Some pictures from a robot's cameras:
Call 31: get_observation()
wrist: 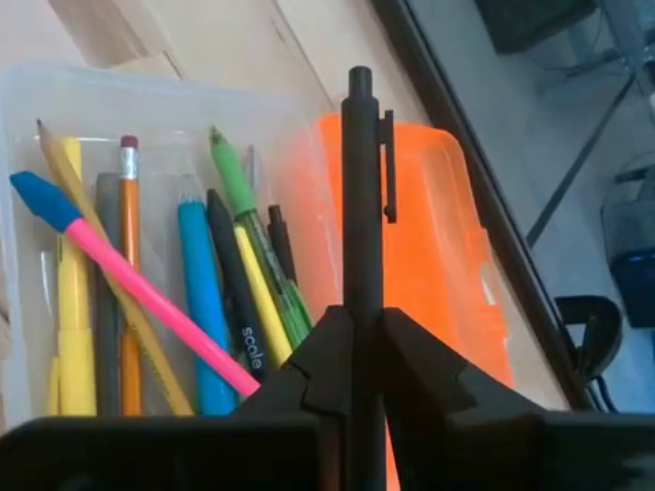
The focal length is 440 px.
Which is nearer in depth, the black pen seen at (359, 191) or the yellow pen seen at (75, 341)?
The black pen.
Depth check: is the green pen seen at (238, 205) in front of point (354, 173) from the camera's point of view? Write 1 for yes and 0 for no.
0
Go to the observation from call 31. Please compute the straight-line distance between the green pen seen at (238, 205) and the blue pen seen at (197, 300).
Approx. 50 millimeters.
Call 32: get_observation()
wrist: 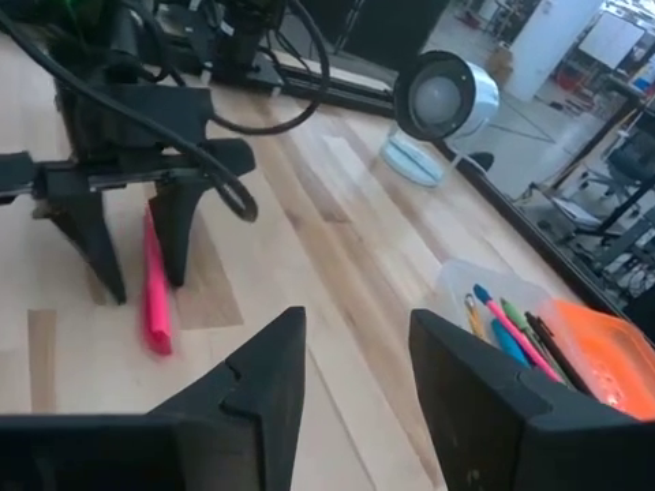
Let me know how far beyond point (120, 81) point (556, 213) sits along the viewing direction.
Approx. 3043 millimeters.
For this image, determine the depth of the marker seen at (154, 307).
Approx. 287 millimeters.
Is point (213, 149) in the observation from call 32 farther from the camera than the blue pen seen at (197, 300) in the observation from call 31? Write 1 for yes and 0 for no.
1
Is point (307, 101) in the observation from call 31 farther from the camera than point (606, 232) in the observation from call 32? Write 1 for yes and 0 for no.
0
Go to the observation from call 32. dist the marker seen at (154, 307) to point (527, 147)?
Approx. 4623 millimeters.
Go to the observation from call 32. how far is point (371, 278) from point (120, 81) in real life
Approx. 270 millimeters.
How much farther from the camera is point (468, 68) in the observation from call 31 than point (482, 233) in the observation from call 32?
1573 millimeters.
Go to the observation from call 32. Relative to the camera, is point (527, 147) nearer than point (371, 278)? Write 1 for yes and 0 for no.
0
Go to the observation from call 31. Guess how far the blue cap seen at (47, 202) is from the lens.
Approx. 141 millimeters.
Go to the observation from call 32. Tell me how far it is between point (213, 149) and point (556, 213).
Approx. 3492 millimeters.
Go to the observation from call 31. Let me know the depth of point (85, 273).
Approx. 161 millimeters.
